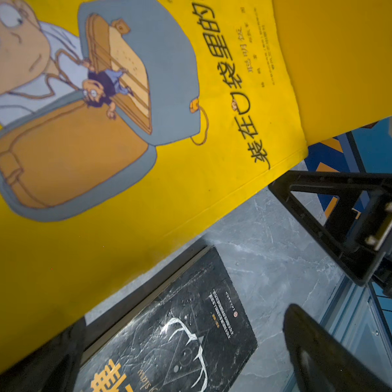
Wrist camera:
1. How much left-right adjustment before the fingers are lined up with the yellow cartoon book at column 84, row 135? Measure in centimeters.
3.8 centimeters left
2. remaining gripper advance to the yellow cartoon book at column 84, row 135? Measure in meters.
around 0.024 meters
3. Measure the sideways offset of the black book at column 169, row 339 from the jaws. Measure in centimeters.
1.6 centimeters left
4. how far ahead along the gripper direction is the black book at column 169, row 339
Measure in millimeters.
around 82 millimeters
